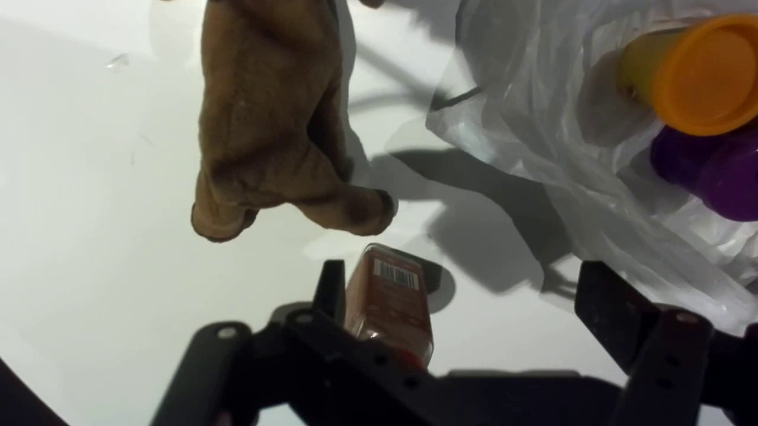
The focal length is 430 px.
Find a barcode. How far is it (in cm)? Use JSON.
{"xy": [398, 276], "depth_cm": 26.6}
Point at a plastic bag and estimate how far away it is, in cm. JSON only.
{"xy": [548, 125], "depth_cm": 17.9}
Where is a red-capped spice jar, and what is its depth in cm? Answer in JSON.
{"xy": [388, 306], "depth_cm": 23.3}
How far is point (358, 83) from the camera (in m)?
0.244
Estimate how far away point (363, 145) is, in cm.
26.0
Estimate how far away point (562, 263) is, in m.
0.300
